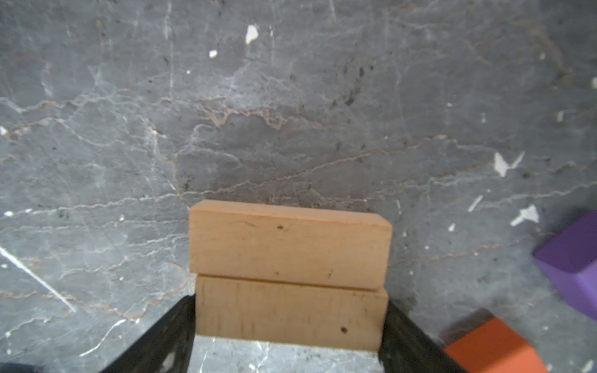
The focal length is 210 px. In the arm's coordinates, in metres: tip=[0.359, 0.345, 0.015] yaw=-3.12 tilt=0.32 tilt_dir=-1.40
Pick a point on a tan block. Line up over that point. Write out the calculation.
Tan block: at (309, 315)
Going straight down, the gripper lands at: (283, 306)
Offset right in the picture ≈ 0.011 m
Offset up in the picture ≈ 0.006 m (measured in the arm's xy plane; from this camera angle, the point appears below the landing spot)
Picture right, in the arm's axes = (cos(yaw), sin(yaw)) = (cos(-3.12), sin(-3.12)) = (-1.000, -0.022)
Picture up, in the arm's axes = (-sin(yaw), cos(yaw)) = (0.022, -1.000)
Move = offset right · picture right + offset up · picture up = 0.011 · (-1.000, -0.022) + 0.006 · (0.022, -1.000) = (-0.011, -0.006) m
Goal = tip + move = (0.359, 0.345) + (-0.011, -0.006) = (0.348, 0.339) m
Length of the move = √((-0.011)² + (-0.006)²) = 0.013 m
Lined up to begin with (within 0.02 m)? 0.013 < 0.02, so yes
